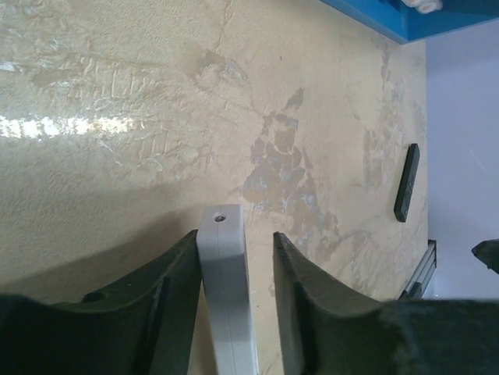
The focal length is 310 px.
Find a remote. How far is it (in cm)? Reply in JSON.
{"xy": [227, 297], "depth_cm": 13.9}
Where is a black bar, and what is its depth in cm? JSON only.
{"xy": [405, 182], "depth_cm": 50.5}
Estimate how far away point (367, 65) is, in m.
0.38
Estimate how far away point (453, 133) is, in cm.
66.6
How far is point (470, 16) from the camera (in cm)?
42.3
